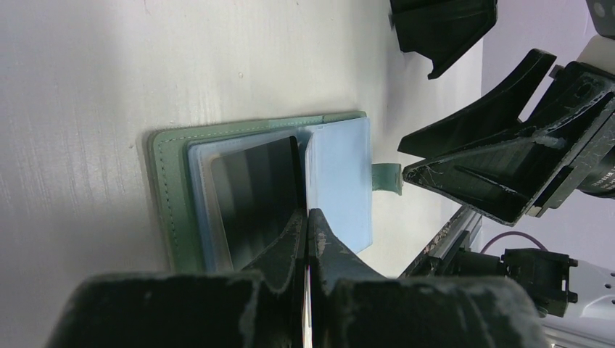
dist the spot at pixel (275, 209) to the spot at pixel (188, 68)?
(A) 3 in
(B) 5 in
A

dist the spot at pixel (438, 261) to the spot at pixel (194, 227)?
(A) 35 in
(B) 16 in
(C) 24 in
B

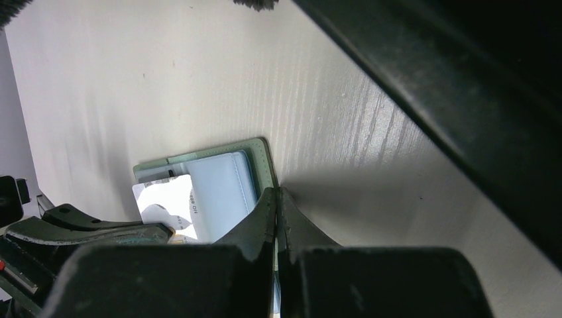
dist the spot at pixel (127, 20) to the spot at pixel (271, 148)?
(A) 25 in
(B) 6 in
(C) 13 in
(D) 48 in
B

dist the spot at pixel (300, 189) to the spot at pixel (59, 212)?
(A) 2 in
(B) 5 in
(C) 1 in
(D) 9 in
D

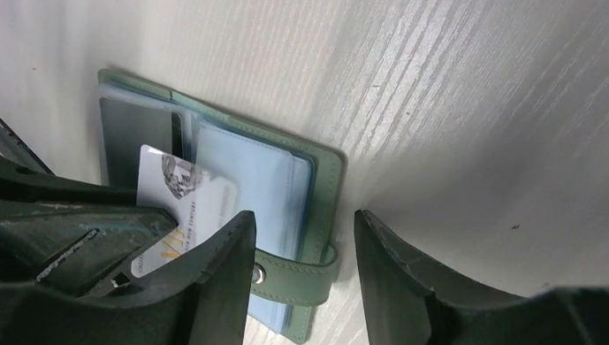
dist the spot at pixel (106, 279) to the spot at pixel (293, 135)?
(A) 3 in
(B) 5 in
B

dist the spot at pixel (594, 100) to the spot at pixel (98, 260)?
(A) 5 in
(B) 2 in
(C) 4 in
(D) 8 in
D

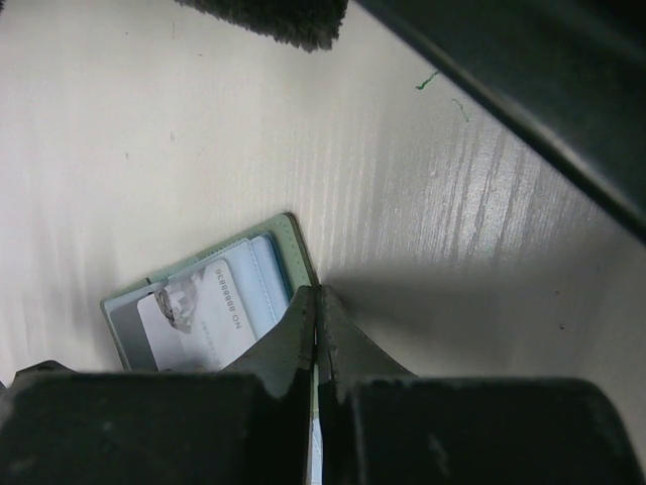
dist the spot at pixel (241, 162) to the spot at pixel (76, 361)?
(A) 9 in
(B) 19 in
A

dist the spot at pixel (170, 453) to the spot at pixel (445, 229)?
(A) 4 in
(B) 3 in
A

